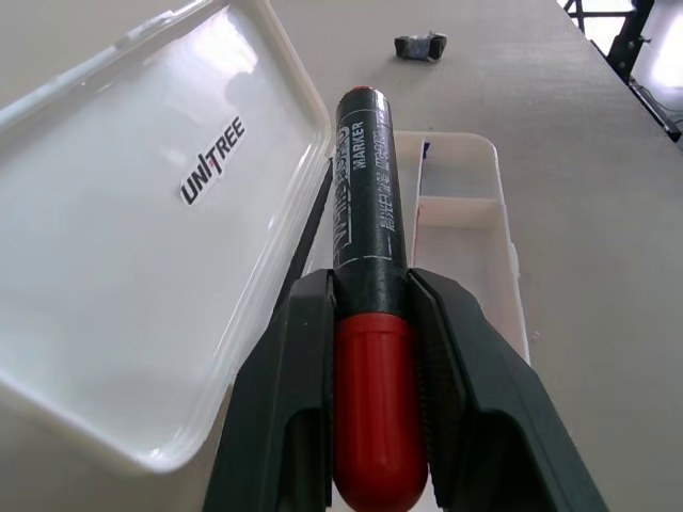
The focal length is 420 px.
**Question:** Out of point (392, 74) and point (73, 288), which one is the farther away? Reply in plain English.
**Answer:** Of point (392, 74) and point (73, 288), the camera is farther from point (392, 74).

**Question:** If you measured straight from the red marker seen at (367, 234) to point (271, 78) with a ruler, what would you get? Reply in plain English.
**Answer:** In the real scene, the red marker seen at (367, 234) and point (271, 78) are separated by 0.129 metres, point to point.

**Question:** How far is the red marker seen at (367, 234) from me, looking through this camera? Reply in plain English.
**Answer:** From the viewpoint of this photo, the red marker seen at (367, 234) is 0.102 metres away.

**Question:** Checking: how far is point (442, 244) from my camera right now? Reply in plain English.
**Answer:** From where the picture was taken, point (442, 244) is about 0.196 metres away.

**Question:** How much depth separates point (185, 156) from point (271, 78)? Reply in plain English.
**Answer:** Along the depth axis, point (271, 78) lies beyond point (185, 156) by 0.057 metres.

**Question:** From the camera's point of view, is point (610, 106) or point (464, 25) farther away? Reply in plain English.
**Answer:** Comparing point (464, 25) with point (610, 106), the object at greater depth is point (464, 25).

